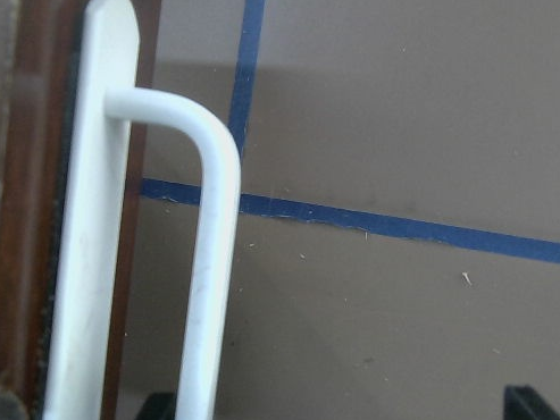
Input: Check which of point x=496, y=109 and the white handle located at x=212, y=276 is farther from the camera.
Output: point x=496, y=109
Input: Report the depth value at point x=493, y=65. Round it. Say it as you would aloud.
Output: twenty-four centimetres
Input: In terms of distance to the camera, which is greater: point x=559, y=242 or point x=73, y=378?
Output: point x=559, y=242
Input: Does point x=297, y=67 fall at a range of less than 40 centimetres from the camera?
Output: yes
